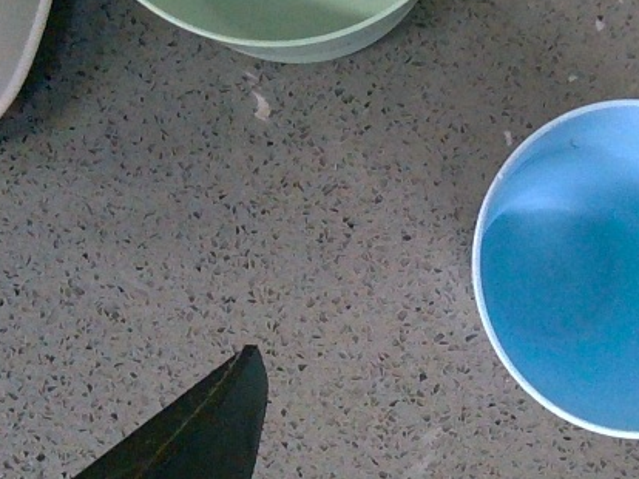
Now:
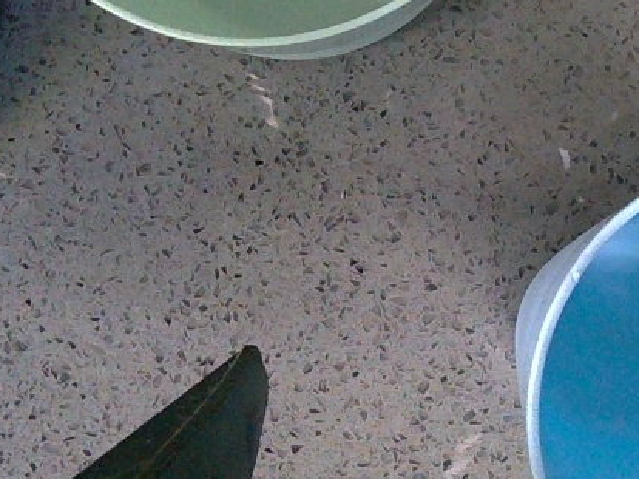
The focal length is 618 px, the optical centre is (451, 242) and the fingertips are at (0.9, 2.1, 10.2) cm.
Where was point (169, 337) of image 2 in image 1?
[199, 281]
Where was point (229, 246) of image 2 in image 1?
[247, 208]
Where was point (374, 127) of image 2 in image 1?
[360, 115]
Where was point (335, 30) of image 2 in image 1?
[334, 36]
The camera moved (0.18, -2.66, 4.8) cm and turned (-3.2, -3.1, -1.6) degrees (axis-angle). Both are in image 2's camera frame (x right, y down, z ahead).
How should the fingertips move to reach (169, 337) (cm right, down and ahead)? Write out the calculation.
Match in image 1: (199, 281)
Lens distortion: small
Without the rotation = (199, 281) rotated by (3.2, 3.1, 1.6) degrees = (237, 240)
Disparity in y = 240 − 337 = -97 px
Pixels from centre = 240 − 242 = -2 px
Depth = (focal length × move down − pixels from centre × move ahead) / disparity = (618 × (-2.66) − (-2) × 4.8) / (-97) = (-1643.88 − (-9.6)) / (-97) = -1634.28 / (-97) = 16.8 cm
Right of the camera = (x − centre x) × depth / focal length = (169 − 451) × 16.8 / 618 = -7.7 cm
Down from the camera = (y − centre y) × depth / focal length = (337 − 242) × 16.8 / 618 = 2.6 cm
From the fingertips = (right, down, depth) − fingertips = (-7.7, 2.6, 16.8) − (0.9, 2.1, 10.2) = (-8.6, 0.5, 6.6) cm
Between the fingers? no
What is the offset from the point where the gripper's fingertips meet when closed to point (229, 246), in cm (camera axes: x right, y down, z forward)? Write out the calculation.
Match in image 1: (247, 208)
Lens distortion: small
Without the rotation = (247, 208) rotated by (3.2, 3.1, 1.6) degrees = (284, 169)
Disparity in y = 169 − 246 = -77 px
Pixels from centre = 169 − 242 = -73 px
Depth = (focal length × move down − pixels from centre × move ahead) / disparity = (618 × (-2.66) − (-73) × 4.8) / (-77) = (-1643.88 − (-350.4)) / (-77) = -1293.48 / (-77) = 16.8 cm
Right of the camera = (x − centre x) × depth / focal length = (229 − 451) × 16.8 / 618 = -6.0 cm
Down from the camera = (y − centre y) × depth / focal length = (246 − 242) × 16.8 / 618 = 0.1 cm
From the fingertips = (right, down, depth) − fingertips = (-6.0, 0.1, 16.8) − (0.9, 2.1, 10.2) = (-6.9, -2.0, 6.6) cm
Between the fingers? no
